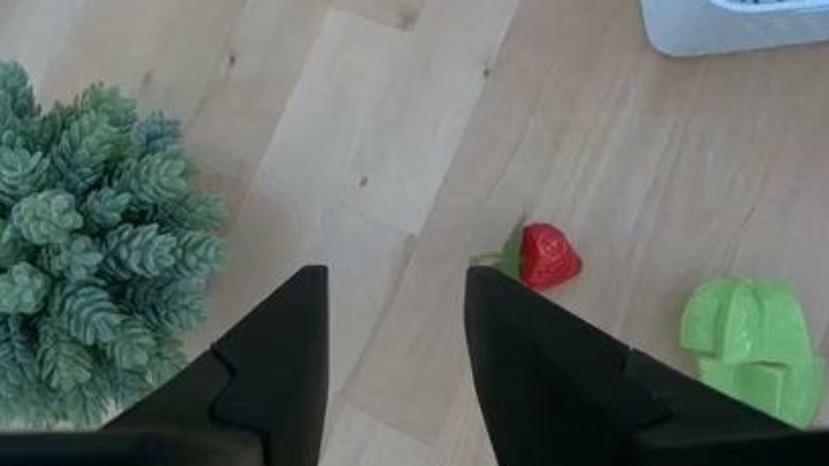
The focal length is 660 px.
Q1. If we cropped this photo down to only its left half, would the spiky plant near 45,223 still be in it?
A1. yes

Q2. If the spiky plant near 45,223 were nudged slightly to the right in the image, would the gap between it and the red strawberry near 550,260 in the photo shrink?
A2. yes

